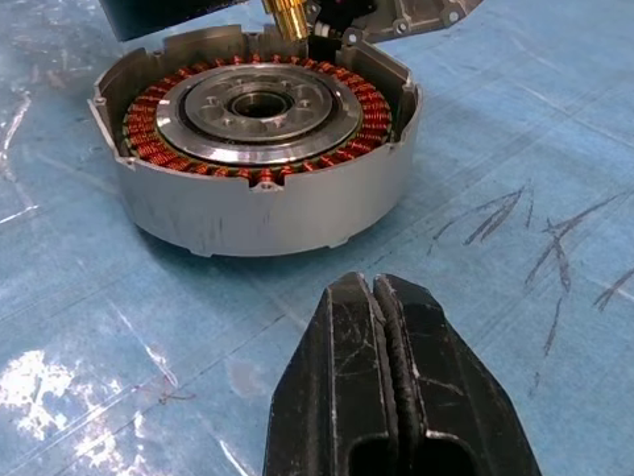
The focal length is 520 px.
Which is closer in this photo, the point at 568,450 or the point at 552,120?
the point at 568,450

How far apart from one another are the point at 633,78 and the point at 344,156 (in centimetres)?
17.4

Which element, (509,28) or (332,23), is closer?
(332,23)

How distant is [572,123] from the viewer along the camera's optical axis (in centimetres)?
20.3

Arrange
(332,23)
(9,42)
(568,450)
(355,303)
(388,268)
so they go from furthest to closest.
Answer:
(9,42)
(332,23)
(388,268)
(568,450)
(355,303)

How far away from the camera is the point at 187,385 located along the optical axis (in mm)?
118

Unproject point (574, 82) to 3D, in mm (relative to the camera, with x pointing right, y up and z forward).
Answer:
(113, 68, 229)

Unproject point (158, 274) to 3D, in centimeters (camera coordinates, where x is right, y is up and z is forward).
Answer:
(-4.4, -1.0, 14.3)

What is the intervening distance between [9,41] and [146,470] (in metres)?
0.243

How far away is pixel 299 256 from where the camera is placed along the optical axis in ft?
0.484

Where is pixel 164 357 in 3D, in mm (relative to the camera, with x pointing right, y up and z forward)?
(-37, -29, 124)

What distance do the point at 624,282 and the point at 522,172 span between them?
2.05 inches

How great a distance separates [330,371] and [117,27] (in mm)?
99

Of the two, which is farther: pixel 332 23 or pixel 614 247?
pixel 332 23

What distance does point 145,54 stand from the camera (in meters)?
0.165

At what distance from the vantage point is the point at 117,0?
11.5 cm

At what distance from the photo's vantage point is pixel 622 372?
12.2 centimetres

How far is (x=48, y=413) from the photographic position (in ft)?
0.368

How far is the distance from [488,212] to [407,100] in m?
0.043

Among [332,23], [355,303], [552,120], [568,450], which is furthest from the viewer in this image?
[552,120]

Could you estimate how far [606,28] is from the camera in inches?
11.04

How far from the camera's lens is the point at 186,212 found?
0.116 m

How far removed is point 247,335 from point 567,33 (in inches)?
9.58
